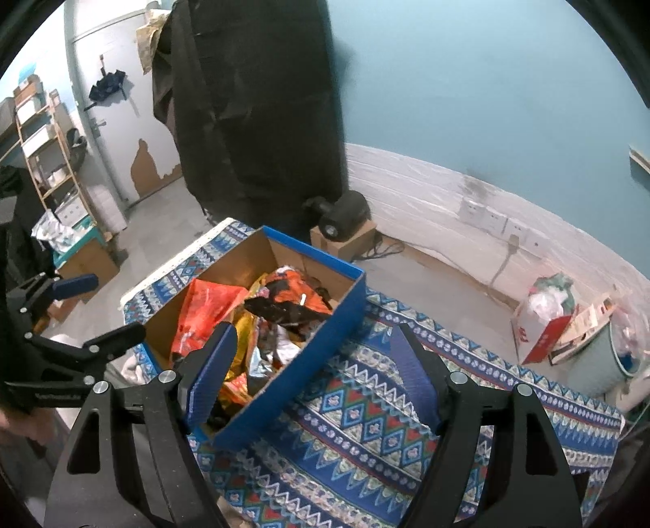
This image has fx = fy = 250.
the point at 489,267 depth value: 29.7 inches
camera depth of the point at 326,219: 36.9 inches
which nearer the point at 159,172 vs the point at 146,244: the point at 146,244
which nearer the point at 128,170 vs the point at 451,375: the point at 451,375
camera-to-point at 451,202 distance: 29.3 inches
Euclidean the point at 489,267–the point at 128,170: 111.3 inches
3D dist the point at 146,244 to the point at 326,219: 50.6 inches
